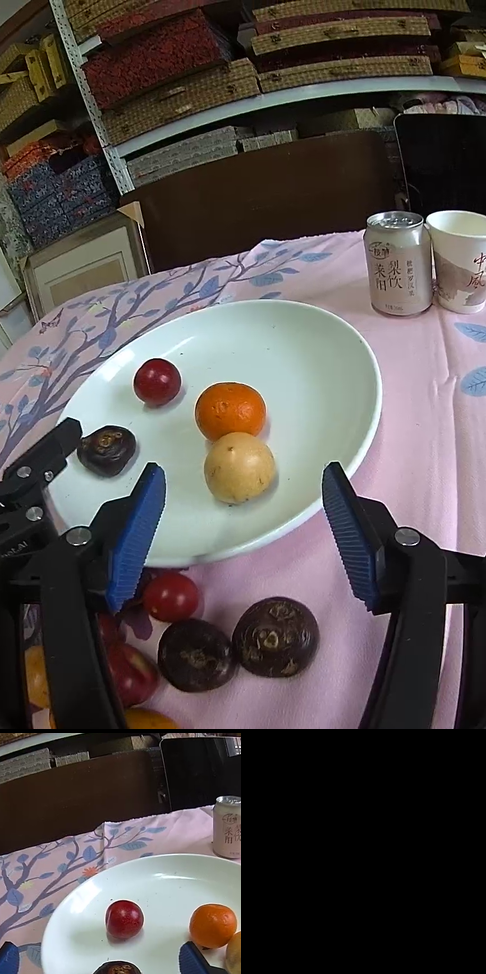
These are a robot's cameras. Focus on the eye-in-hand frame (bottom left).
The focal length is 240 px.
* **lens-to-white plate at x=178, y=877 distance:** 11.8 in
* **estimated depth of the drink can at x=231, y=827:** 12.1 in
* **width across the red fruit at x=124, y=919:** 1.5 in
